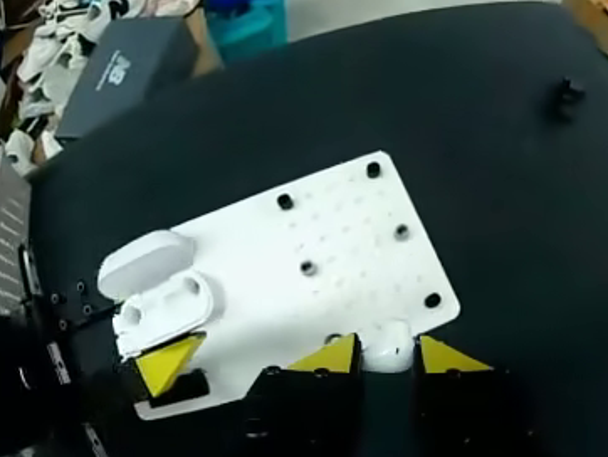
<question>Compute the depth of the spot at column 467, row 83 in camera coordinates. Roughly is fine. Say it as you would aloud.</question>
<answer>Thirty-three centimetres</answer>
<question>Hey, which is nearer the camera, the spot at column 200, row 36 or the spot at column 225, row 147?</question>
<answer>The spot at column 225, row 147</answer>
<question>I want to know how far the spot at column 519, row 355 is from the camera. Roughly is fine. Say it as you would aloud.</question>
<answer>Twenty-four centimetres</answer>
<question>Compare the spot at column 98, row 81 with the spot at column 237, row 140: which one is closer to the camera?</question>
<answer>The spot at column 237, row 140</answer>
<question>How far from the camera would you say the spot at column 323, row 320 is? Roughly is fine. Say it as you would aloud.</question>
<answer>Twenty-seven centimetres</answer>
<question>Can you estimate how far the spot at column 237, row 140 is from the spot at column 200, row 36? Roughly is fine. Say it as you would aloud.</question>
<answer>Sixty-three centimetres</answer>
